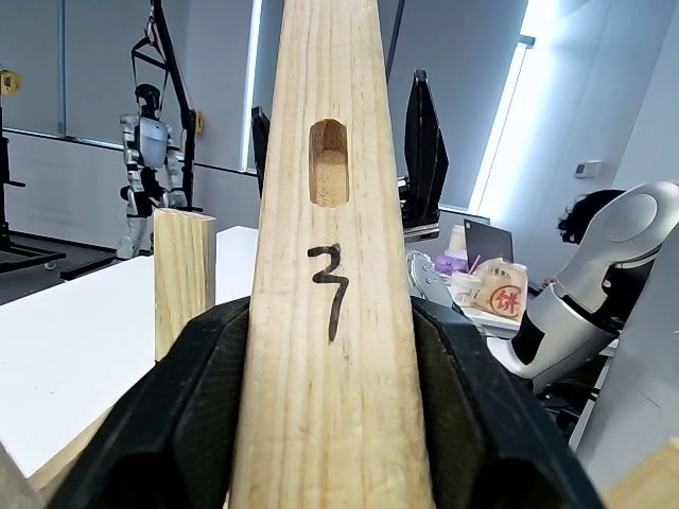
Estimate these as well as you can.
**Question:** How far does pixel [277, 372] lie from the point of view of this shot?
A) 2.4 cm
B) 1.4 cm
C) 4.2 cm
D) 7.3 cm
**Answer:** D

**Question:** ok so pixel [265, 209] and pixel [371, 418], which one is further away from the camera in this shot
A) pixel [265, 209]
B) pixel [371, 418]
**Answer:** A

**Question:** Could you tell me how far apart pixel [371, 418] and pixel [265, 209] really are?
A) 6.3 cm
B) 11.1 cm
**Answer:** A

**Question:** Camera-to-pixel [441, 315] range?
A) 4.2 cm
B) 14.6 cm
C) 7.9 cm
**Answer:** C

**Question:** From the viewpoint of this shot, is pixel [379, 328] under 20 cm away?
A) Yes
B) No
**Answer:** A

